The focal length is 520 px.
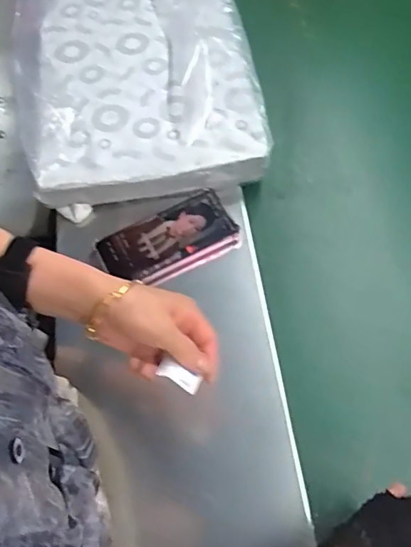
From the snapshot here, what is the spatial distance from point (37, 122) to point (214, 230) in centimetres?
26.6

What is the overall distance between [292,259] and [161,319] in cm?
30.4

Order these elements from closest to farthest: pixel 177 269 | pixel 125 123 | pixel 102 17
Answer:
pixel 177 269 < pixel 125 123 < pixel 102 17

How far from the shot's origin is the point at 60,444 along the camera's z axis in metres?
0.402

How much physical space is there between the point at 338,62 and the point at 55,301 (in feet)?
2.850

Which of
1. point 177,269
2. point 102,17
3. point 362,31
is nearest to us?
point 177,269

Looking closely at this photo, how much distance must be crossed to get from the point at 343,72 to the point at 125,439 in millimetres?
820

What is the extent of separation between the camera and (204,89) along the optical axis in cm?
66.1

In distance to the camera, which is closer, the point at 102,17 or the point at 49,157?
the point at 49,157

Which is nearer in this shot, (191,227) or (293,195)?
(191,227)

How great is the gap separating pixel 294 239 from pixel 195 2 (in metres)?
0.396

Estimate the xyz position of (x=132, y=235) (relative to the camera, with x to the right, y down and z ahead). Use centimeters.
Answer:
(-8.8, -4.7, 61.8)

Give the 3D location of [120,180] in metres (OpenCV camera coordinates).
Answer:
(-0.101, -0.112, 0.614)

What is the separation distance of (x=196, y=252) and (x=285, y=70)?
65.0 centimetres

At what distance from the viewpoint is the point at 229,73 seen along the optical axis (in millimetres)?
688

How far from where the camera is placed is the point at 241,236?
62.3 centimetres

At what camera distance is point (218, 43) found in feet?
2.242

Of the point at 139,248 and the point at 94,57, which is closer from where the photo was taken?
the point at 139,248

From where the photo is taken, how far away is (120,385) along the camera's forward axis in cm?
69.4

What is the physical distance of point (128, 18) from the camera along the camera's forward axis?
29.56 inches

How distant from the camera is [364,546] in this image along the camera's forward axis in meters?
0.367

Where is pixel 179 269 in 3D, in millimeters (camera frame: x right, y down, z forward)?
(-30, -5, 601)

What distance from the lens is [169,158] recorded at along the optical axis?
635mm
